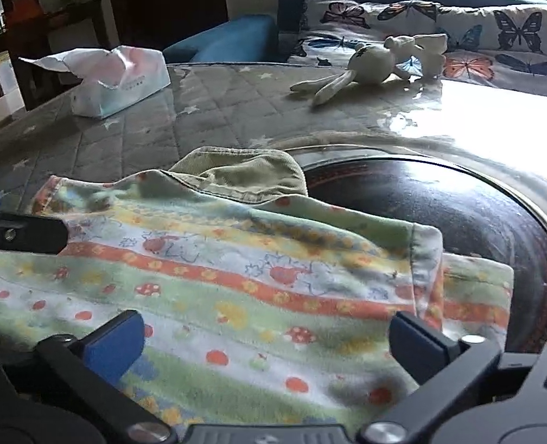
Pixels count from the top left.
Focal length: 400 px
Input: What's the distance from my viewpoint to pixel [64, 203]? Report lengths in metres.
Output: 0.283
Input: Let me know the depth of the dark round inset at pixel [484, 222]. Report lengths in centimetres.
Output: 25.1
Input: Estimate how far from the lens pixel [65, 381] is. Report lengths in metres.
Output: 0.068
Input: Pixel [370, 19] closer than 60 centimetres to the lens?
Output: no
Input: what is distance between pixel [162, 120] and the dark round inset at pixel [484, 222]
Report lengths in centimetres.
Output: 35.1
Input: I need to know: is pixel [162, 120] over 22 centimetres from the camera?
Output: yes
